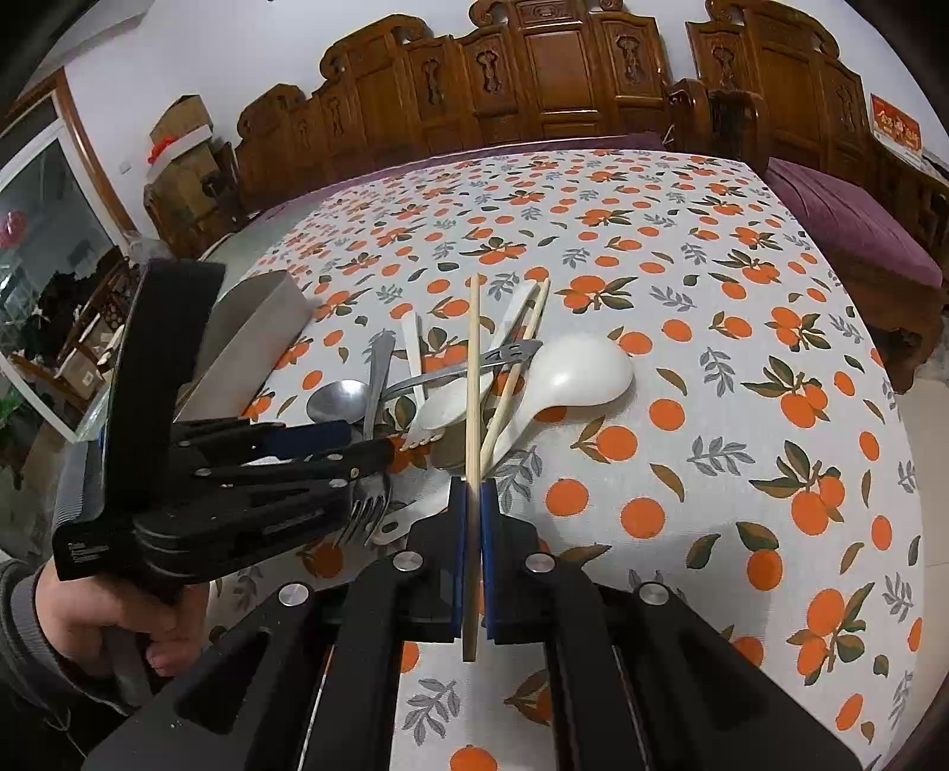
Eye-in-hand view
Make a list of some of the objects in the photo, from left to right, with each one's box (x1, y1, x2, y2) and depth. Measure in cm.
cardboard box: [176, 271, 312, 420], 27.7 cm
large white spoon: [372, 333, 633, 545], 17.6 cm
white plastic fork: [402, 311, 444, 449], 21.3 cm
large white spoon: [403, 282, 539, 449], 20.4 cm

